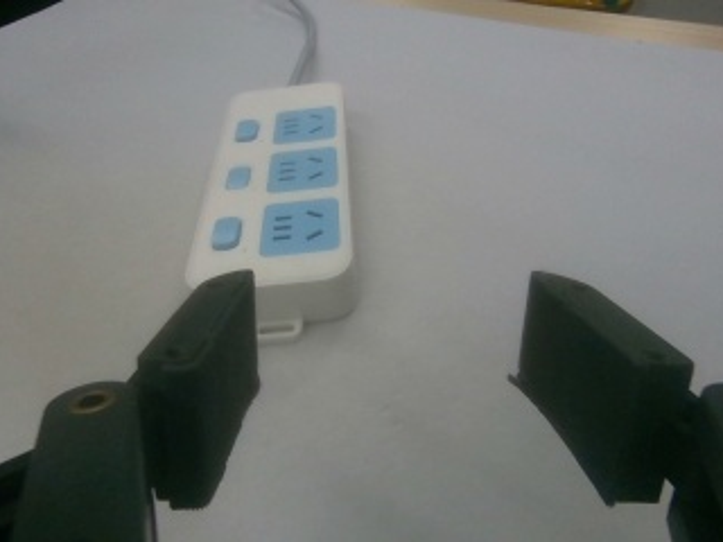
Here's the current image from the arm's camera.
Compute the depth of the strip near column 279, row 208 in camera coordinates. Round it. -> 23 cm
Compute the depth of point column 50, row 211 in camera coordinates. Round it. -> 29 cm
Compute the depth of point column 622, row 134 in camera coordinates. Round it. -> 29 cm
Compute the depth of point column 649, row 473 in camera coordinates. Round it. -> 7 cm
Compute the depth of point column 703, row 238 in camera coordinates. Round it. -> 23 cm
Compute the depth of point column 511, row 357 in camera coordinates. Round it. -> 20 cm
